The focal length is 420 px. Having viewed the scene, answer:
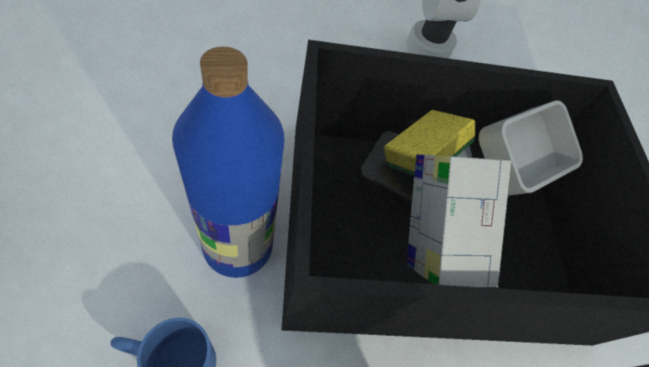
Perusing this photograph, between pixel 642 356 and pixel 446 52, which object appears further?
pixel 446 52

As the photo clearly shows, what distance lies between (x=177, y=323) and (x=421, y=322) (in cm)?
25.0

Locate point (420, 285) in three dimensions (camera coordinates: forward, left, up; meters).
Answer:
(0.363, -0.083, -0.088)

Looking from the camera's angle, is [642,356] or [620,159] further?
[642,356]

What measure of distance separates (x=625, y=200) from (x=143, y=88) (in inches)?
26.27

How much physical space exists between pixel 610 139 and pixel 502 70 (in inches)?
6.35

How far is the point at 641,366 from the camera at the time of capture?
0.570 feet

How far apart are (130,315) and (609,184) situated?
0.594 m

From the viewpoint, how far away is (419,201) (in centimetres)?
43.8

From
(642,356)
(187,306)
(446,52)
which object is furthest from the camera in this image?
(446,52)

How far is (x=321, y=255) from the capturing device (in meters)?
0.540

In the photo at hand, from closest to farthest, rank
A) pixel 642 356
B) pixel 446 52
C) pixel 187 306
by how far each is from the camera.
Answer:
1. pixel 187 306
2. pixel 642 356
3. pixel 446 52

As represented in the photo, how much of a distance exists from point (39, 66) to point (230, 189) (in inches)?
19.69

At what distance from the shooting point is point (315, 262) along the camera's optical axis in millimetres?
535

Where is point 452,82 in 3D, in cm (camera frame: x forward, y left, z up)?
(53.6, -16.5, 12.9)

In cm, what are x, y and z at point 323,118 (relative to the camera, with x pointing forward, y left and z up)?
(60.4, 0.1, 9.3)

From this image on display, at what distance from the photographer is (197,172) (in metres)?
0.312

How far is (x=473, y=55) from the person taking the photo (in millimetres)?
789

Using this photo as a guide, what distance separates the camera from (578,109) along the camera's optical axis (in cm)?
57.5

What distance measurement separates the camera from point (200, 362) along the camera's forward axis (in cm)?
45.7

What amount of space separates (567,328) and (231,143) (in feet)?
1.342

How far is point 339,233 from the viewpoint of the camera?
1.838ft
